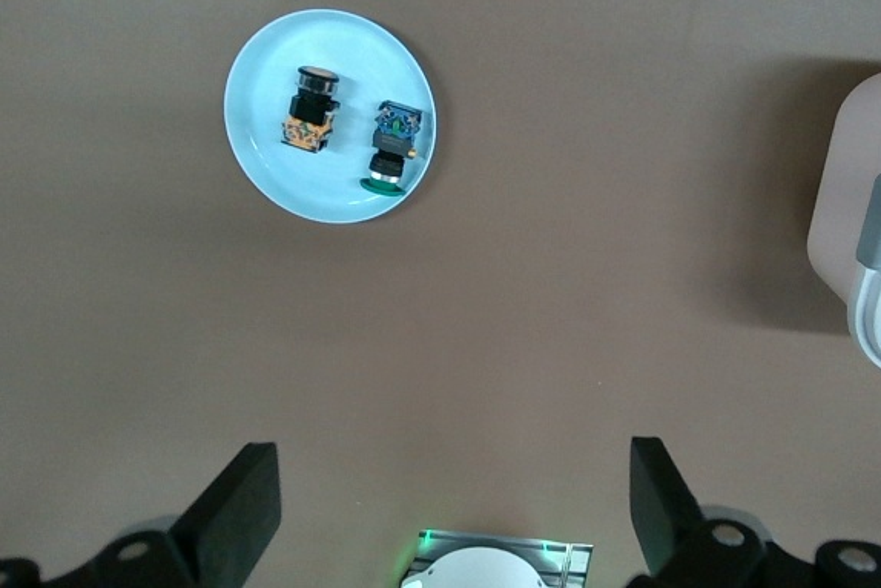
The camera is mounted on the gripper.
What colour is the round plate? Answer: The round plate is light blue.
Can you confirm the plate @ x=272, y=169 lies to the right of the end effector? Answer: no
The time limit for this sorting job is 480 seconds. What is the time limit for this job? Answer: The time limit is 480 seconds.
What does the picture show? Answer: A wrist camera looks down at a plain brownish surface with a round plate holding two small switch-like parts, a pale object at the right edge and dark gripper fingers at the bottom.
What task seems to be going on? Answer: The robot seems to be picking up small switch-like parts from a plate or placing them on it.
